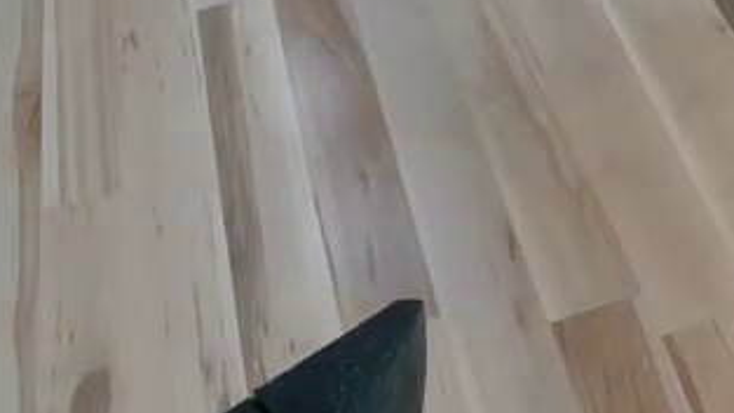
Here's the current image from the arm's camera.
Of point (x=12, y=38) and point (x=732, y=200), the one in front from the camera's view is point (x=732, y=200).
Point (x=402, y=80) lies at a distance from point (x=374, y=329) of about 33 centimeters.
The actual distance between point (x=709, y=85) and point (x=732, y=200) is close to 7 centimeters.
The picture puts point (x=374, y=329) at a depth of 10 centimeters.
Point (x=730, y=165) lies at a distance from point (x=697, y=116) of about 3 centimeters.
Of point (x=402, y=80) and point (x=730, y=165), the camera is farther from point (x=402, y=80).
